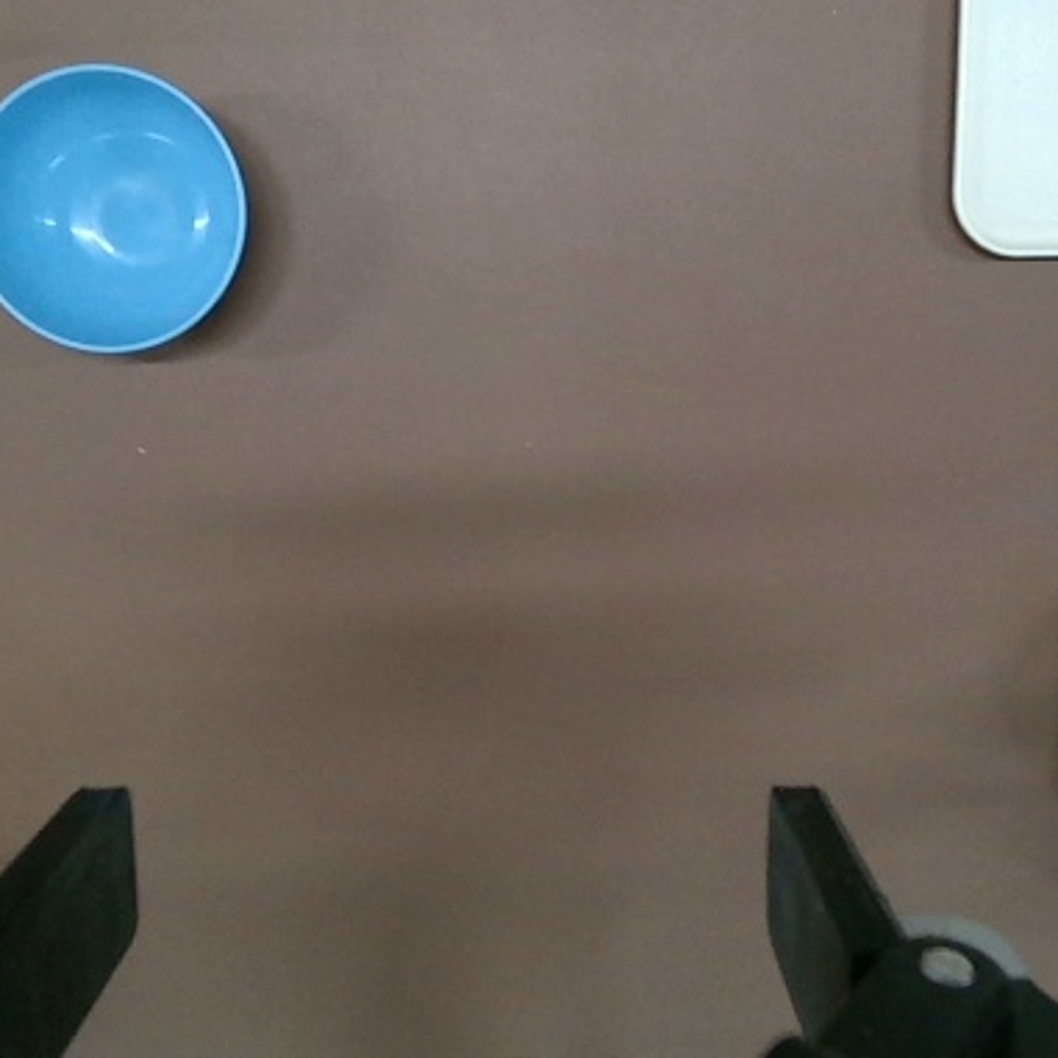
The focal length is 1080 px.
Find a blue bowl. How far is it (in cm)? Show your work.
Pixel: (104, 204)
Endpoints: (104, 65), (104, 351)
Apparent size = 351 - 65 = 286 px
Actual size: about 13.4 cm
Distance from the camera = focal length * actual size / apparent size = 1080 * 13.4 / 286 = 50.6 cm
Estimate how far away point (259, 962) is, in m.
0.61
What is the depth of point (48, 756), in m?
0.59
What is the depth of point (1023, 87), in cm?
55.1
